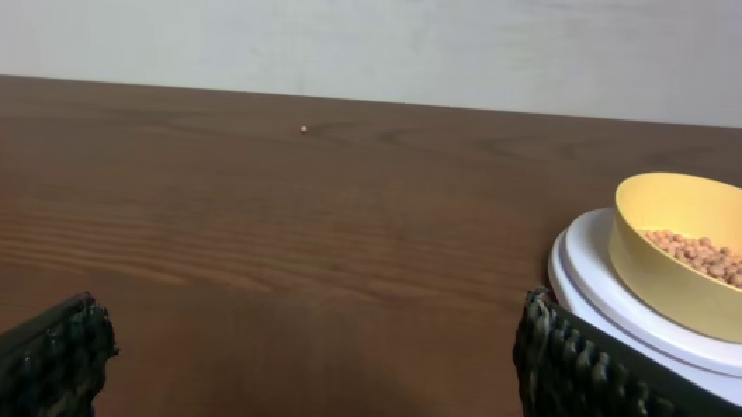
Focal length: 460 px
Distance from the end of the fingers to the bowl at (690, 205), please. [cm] 33.7 cm
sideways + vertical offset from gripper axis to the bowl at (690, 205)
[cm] 25.8 cm to the right, 9.0 cm down
